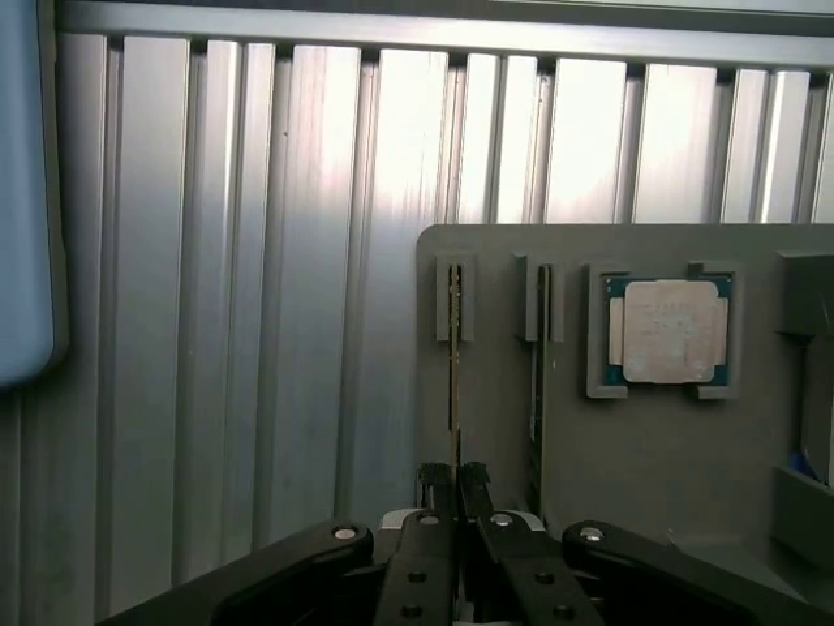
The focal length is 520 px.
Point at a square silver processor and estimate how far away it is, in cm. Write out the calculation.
Location: (667, 338)
Endpoints: (610, 332), (726, 332)
Apparent size = 726 - 610 = 116 px
Real size ≈ 4.9 cm
Depth = focal length · real size / apparent size = 520 · 4.9 / 116 = 22.0 cm
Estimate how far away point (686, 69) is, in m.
0.228
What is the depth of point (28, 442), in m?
0.252
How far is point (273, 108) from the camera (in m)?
0.239
